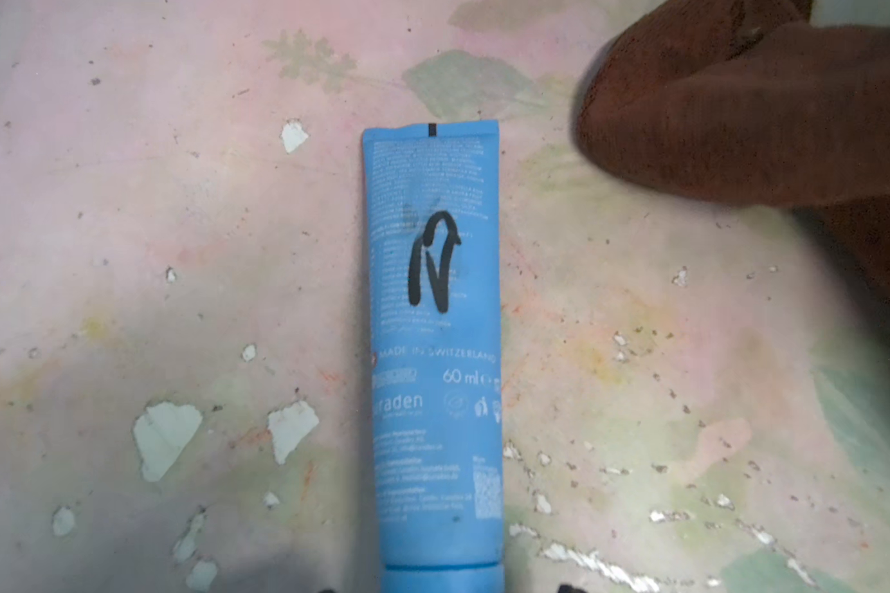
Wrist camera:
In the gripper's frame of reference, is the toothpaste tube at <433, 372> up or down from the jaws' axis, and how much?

Move 3.5 cm up.

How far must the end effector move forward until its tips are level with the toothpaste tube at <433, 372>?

The toothpaste tube at <433, 372>: 2.9 cm.

